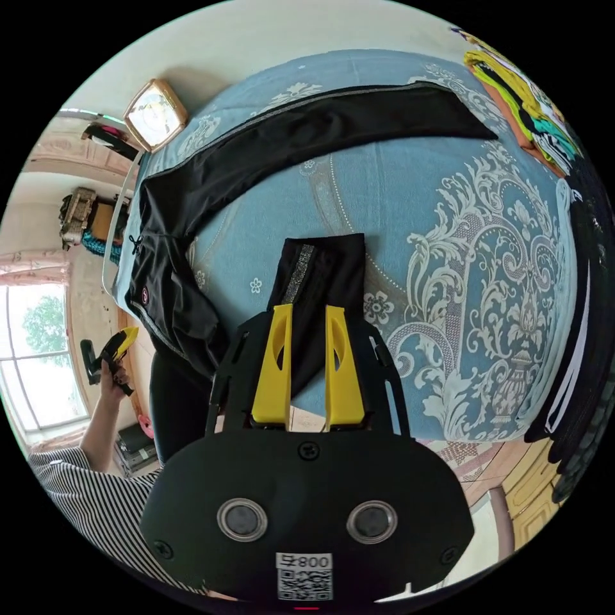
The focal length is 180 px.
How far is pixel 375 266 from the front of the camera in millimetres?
184

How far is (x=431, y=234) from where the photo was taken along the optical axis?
0.522 ft

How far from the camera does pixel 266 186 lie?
0.230 metres

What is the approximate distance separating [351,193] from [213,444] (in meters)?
0.251

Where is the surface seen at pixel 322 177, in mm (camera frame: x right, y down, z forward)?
(16, -181, 199)

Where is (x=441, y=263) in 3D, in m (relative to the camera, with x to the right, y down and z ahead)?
(0.139, -0.054, 0.158)

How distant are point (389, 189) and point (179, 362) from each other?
0.472 m

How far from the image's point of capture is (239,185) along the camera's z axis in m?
0.239

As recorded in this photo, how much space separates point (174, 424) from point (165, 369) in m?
0.119

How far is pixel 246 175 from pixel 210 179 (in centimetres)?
11.3

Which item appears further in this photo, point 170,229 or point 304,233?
point 170,229

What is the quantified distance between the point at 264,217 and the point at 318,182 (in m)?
0.090

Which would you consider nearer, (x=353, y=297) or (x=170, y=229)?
(x=353, y=297)

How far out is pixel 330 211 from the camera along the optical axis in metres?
0.199

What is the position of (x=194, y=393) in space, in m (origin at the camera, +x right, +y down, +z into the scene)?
(-0.246, 0.167, 0.315)

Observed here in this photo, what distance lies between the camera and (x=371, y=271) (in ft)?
0.610

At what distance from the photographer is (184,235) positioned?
0.966 feet

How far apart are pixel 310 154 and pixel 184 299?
30.8cm

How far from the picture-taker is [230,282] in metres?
0.260

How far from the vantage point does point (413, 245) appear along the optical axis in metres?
0.168

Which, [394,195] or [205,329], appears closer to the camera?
[394,195]
